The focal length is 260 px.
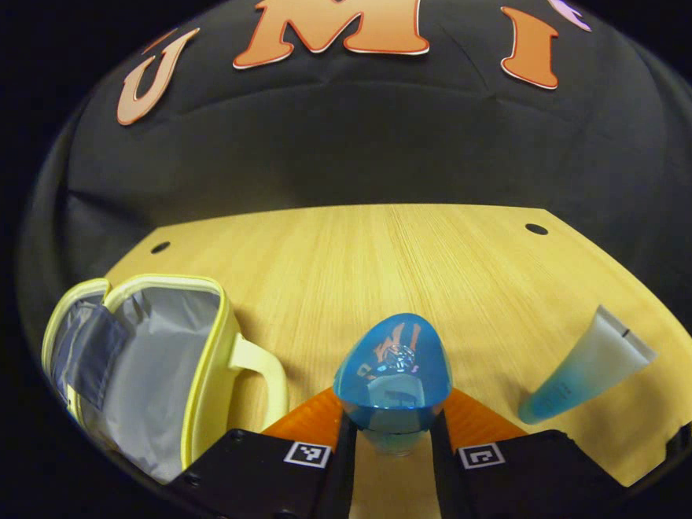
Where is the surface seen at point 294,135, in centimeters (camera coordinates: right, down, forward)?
(-11.6, -28.4, 45.2)

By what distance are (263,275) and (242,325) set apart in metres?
0.101

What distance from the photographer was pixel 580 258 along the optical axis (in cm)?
31.4

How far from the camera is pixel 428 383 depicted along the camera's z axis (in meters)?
0.081

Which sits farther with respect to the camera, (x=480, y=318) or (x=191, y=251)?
(x=191, y=251)

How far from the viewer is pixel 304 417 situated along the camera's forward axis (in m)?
0.091

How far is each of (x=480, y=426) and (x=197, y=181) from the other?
66.9 centimetres

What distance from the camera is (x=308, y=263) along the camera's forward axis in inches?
14.64

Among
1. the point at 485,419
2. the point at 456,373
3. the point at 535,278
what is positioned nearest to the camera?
the point at 485,419

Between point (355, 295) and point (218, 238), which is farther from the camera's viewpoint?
point (218, 238)

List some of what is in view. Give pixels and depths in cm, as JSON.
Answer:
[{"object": "small yellow suitcase", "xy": [205, 354], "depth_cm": 16.2}, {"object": "blue teardrop-shaped bottle", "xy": [393, 369], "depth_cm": 8.6}]

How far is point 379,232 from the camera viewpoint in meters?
0.439

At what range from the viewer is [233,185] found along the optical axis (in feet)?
1.712

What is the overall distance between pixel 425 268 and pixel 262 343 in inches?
9.30

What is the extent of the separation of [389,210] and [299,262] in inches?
9.78

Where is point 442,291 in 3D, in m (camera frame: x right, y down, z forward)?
(0.117, 0.044, 0.289)

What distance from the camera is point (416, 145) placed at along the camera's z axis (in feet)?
1.500

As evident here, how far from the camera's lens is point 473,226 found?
17.26 inches
